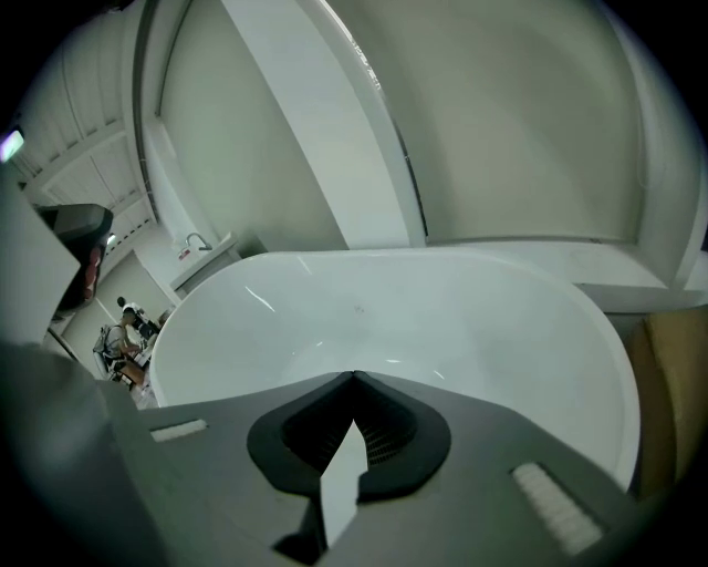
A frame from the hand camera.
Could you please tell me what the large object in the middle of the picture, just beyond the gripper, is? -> A white bathtub or basin
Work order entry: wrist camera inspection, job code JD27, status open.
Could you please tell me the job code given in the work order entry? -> JD27
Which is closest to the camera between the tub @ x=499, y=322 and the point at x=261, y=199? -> The tub @ x=499, y=322.
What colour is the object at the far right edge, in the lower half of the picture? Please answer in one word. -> Brown
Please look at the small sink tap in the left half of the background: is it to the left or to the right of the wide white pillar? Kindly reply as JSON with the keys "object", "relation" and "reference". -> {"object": "tap", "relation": "left of", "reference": "white pillar"}
